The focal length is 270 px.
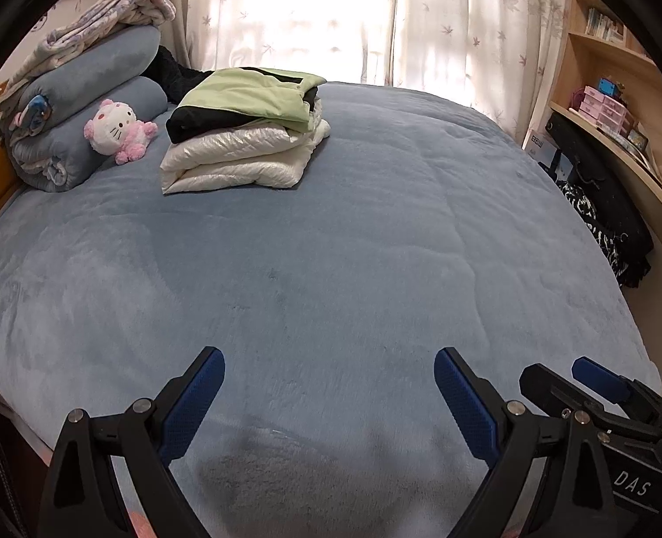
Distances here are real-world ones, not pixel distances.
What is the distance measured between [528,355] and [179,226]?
540 millimetres

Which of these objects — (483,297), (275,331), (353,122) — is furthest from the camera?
(353,122)

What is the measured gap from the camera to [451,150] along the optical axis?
63.1 centimetres

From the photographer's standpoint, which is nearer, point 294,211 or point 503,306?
point 503,306

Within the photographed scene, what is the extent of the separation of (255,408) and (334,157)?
487mm

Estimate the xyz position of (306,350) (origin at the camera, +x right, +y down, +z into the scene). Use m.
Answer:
(-0.025, 0.082, 0.263)

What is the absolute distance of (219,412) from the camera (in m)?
0.21

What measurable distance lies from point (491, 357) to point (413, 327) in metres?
0.11

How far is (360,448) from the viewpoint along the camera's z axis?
7.79 inches

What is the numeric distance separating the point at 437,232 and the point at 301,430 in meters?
0.34

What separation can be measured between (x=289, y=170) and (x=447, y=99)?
110.2 cm

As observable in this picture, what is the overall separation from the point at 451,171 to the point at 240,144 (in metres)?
0.46

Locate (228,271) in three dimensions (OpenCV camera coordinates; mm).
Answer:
(-130, 3, 324)

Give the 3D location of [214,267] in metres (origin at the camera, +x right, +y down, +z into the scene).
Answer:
(-0.151, -0.003, 0.325)

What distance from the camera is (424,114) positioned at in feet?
2.67

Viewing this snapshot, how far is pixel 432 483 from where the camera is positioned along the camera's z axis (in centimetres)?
17.3

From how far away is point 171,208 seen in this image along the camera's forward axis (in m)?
0.41

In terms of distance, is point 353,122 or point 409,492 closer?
point 409,492

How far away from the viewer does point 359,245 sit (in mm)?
372

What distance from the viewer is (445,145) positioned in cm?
64.6

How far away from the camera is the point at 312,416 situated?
0.712 ft

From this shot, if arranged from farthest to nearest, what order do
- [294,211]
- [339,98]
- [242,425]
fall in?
1. [339,98]
2. [294,211]
3. [242,425]

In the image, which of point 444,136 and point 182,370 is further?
point 444,136
